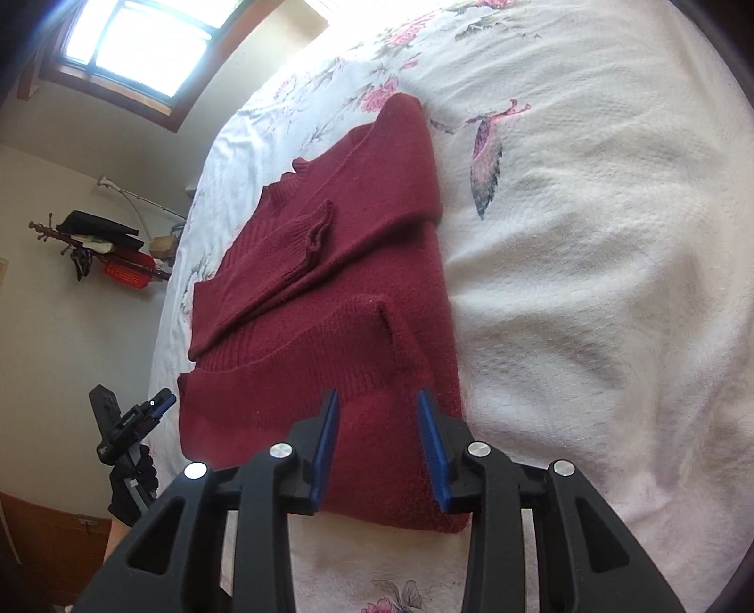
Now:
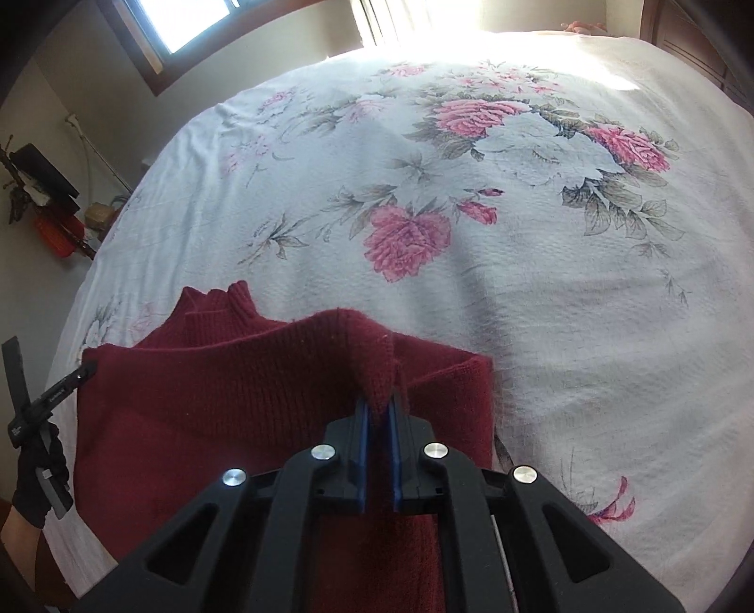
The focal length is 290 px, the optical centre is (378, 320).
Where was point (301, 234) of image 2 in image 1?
[329, 127]
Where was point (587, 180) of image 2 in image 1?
[470, 25]
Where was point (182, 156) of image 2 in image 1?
[227, 152]
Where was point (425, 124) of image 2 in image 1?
[382, 49]
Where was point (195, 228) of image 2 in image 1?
[260, 172]
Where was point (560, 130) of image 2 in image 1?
[459, 12]
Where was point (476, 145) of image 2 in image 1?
[410, 43]
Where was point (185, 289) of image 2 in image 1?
[264, 187]
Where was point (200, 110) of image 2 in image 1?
[223, 123]
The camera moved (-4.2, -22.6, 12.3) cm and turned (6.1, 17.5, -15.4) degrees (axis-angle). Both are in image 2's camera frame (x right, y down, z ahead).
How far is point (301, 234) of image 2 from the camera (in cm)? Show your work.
In image 1: (329, 127)
Lens distortion: too large to triangulate
Depth by eye ~ 29.7 cm
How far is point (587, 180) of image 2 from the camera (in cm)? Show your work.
In image 1: (470, 25)
Lens distortion: too large to triangulate
Depth by eye ~ 19.7 cm
